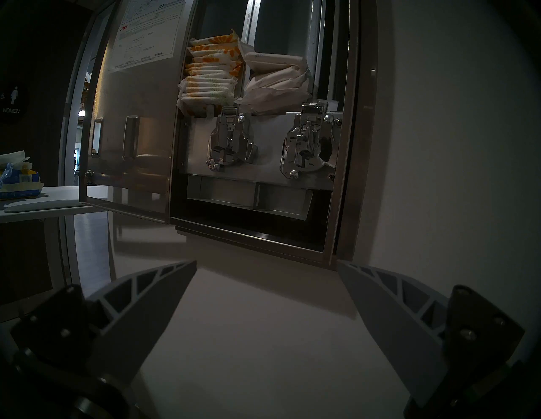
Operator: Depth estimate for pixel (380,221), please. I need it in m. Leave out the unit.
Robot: 0.276
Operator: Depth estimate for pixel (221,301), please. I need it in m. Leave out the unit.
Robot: 0.395
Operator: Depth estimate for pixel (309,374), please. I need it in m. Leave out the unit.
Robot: 0.334
